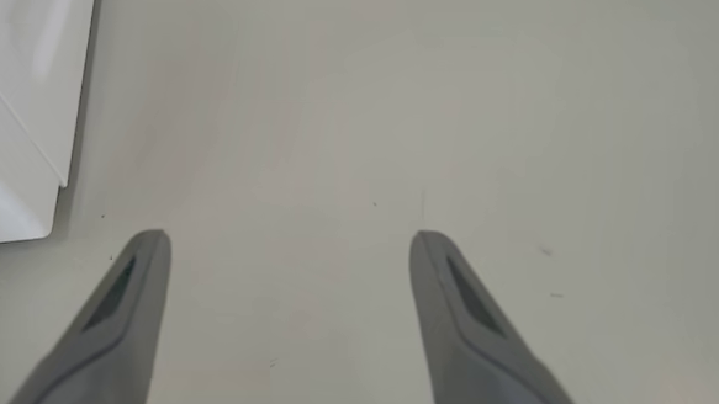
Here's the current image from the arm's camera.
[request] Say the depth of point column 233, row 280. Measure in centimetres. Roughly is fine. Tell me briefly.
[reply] 37cm, roughly.
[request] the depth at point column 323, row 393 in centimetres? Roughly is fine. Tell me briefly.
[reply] About 34cm.
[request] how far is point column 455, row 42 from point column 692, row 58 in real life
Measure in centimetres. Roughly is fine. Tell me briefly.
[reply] approx 17cm
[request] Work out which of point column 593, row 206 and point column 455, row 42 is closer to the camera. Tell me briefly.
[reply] point column 593, row 206
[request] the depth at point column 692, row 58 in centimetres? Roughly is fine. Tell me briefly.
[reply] Around 46cm.
